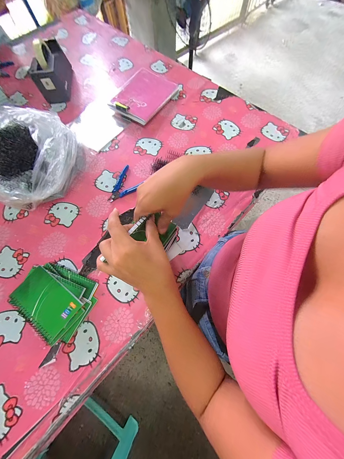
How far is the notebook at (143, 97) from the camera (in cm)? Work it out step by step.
Edge pixels: (163, 76), (124, 117)
Real size ≈ 19.5 cm
Size in the image = √((163 − 124)² + (117 − 76)²) = 57 px
Focal length ≈ 170 px
Distance = focal length × real size / size in the image = 170 × 19.5 / 57 = 58.2 cm
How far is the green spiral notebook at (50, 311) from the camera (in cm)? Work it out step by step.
Edge pixels: (18, 286), (65, 332)
Real size ≈ 13.2 cm
Size in the image = √((65 − 18)² + (332 − 286)²) = 66 px
Distance = focal length × real size / size in the image = 170 × 13.2 / 66 = 34.0 cm
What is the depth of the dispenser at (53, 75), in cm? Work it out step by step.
Edge pixels: (39, 43), (70, 95)
Real size ≈ 20.8 cm
Size in the image = √((70 − 39)² + (95 − 43)²) = 61 px
Distance = focal length × real size / size in the image = 170 × 20.8 / 61 = 58.0 cm
